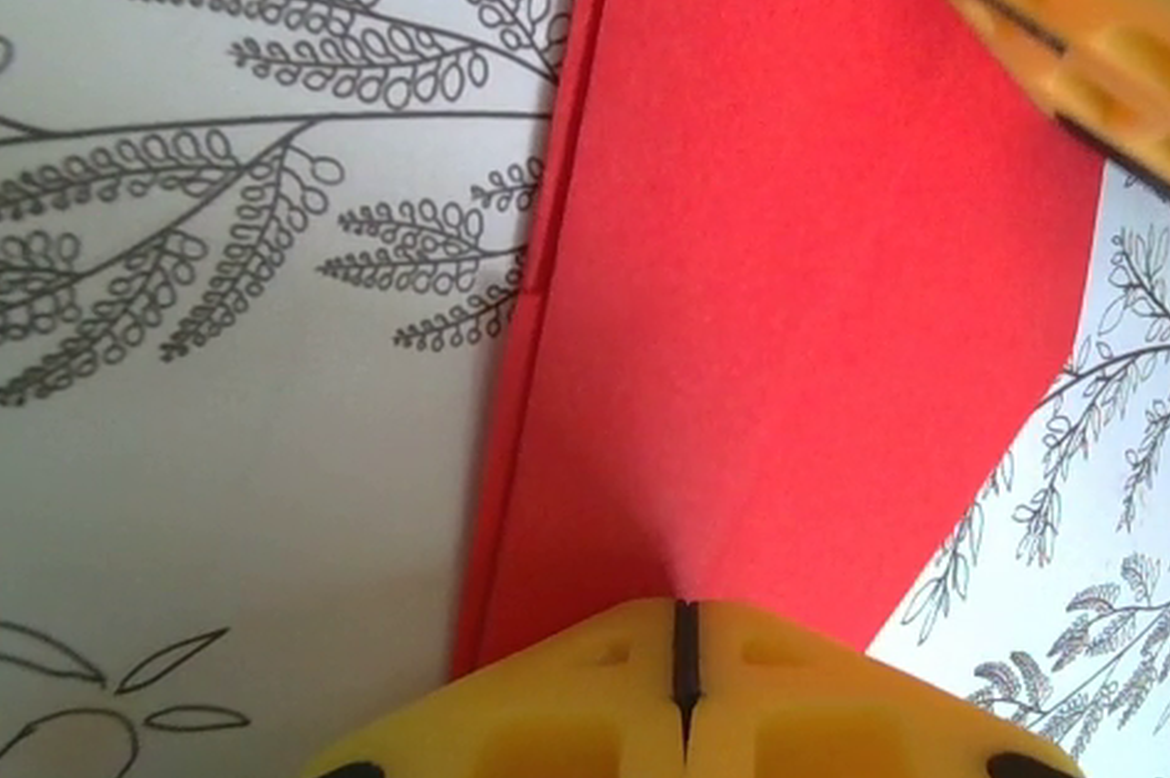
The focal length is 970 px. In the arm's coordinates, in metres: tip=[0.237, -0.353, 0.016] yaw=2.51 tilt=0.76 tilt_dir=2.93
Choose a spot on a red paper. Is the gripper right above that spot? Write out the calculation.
Red paper: pixel (796, 313)
Spot straight below the gripper: (660, 635)
Error right in the picture: about 0.018 m
Error up in the picture: about 0.030 m
Picture right, in the arm's axes = (cos(yaw), sin(yaw)) = (cos(2.51), sin(2.51)) = (-0.807, 0.590)
Picture up, in the arm's axes = (-sin(yaw), cos(yaw)) = (-0.590, -0.807)
Move = error right * picture right + error up * picture up = 0.018 * (-0.807, 0.590) + 0.030 * (-0.590, -0.807) = (-0.032, -0.014) m
New position = tip + move = (0.237, -0.353) + (-0.032, -0.014) = (0.205, -0.367) m
Distance to move = sqrt((-0.032)^2 + (-0.014)^2) = 0.035 m
Lined up (within 0.02 m)? 0.035 >= 0.02, so no
